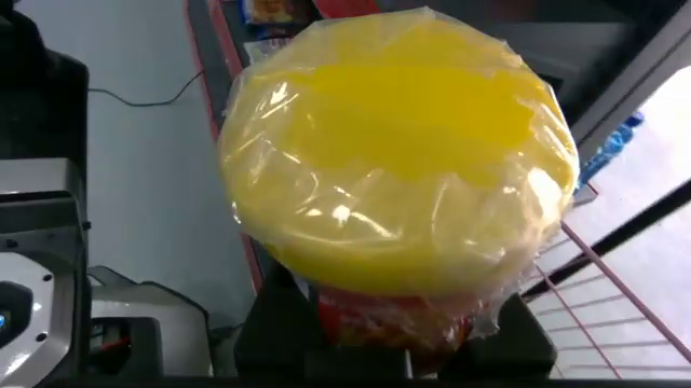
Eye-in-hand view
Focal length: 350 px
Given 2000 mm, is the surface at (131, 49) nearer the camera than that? yep
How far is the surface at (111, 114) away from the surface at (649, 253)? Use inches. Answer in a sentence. From the surface at (111, 114) to the surface at (649, 253) it is 90.5 in.
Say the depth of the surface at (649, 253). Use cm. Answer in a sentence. The surface at (649, 253) lies at roughly 152.2 cm from the camera.
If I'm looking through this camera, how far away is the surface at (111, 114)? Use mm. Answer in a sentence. The surface at (111, 114) lies at roughly 1356 mm from the camera.
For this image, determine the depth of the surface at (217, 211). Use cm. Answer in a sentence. The camera is separated from the surface at (217, 211) by 116.9 cm.
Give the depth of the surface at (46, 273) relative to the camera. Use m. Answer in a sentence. From the viewpoint of this photo, the surface at (46, 273) is 0.345 m away.
